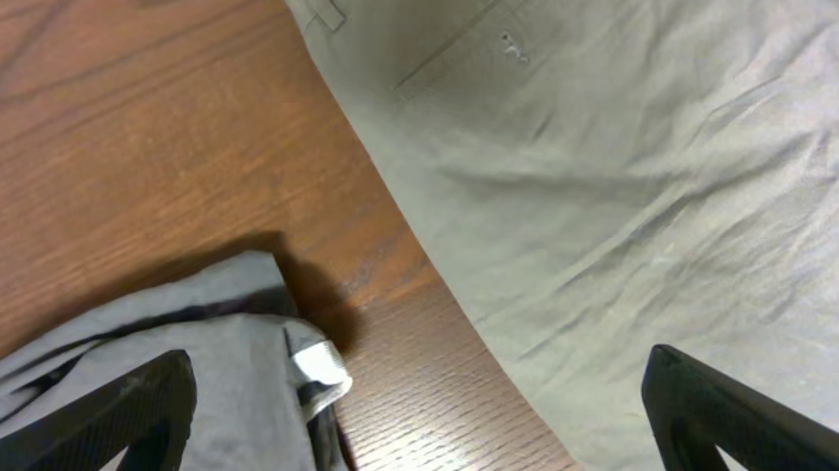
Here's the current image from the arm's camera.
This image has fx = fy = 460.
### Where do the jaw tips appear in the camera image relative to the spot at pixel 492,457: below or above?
above

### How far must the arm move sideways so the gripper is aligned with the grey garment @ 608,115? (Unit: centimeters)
10.5 centimeters to the right

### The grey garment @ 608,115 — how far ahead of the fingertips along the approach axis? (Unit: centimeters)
~18.1 centimeters

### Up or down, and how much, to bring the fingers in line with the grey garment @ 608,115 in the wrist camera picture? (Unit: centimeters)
1.9 centimeters up

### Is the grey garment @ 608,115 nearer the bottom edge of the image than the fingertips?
no

